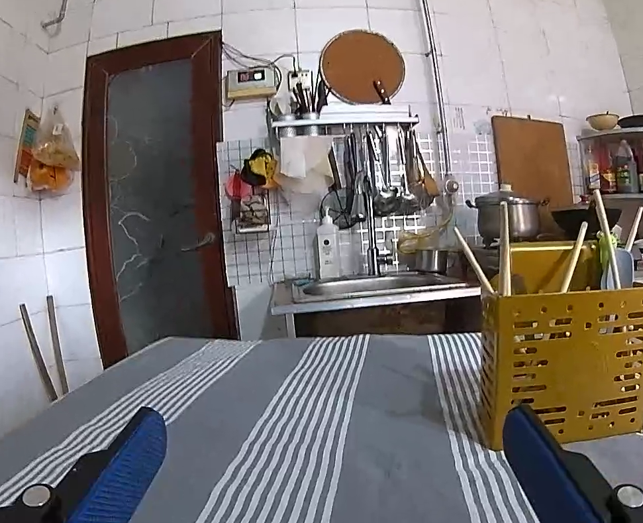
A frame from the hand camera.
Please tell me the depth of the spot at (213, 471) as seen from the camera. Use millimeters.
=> 282 mm
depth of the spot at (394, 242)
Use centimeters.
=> 162.6 cm
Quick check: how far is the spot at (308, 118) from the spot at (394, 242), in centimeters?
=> 59.7 cm
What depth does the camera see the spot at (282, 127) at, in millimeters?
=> 1531 mm
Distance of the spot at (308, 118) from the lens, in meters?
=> 1.540 m
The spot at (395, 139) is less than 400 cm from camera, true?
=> yes
